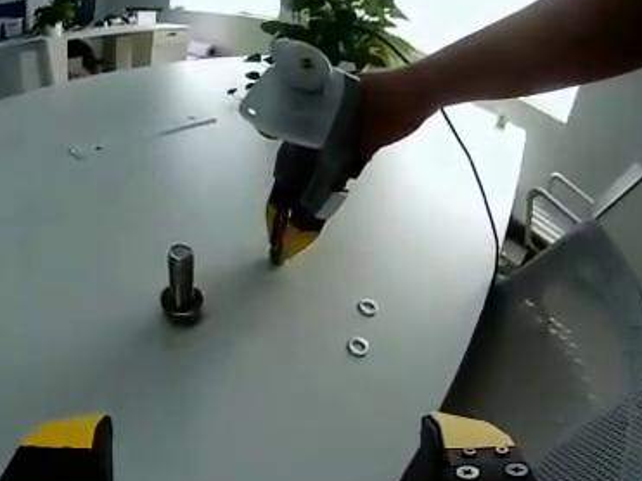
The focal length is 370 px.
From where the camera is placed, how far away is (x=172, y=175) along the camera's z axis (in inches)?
18.55

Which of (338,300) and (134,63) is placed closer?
(338,300)

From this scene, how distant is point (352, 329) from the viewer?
1.043 feet

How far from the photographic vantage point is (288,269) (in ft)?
1.198

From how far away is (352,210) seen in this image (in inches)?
19.40

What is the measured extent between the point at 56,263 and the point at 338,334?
27.8 centimetres

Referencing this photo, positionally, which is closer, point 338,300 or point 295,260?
point 338,300

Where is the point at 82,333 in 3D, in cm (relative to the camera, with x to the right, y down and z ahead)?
(-18.7, 7.3, 23.9)

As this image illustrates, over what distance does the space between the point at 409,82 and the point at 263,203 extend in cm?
24.9

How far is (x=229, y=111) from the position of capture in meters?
0.754

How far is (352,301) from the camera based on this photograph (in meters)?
0.348

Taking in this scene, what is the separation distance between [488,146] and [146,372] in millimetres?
1154

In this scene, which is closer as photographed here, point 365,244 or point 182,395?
point 182,395

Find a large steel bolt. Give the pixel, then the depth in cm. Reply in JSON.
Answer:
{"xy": [180, 284], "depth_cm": 26.0}

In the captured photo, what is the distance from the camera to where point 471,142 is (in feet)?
3.418

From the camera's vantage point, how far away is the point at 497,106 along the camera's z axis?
2.251 m

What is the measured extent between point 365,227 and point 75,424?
0.412 metres

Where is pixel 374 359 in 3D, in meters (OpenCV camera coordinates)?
(0.047, 0.098, 0.297)
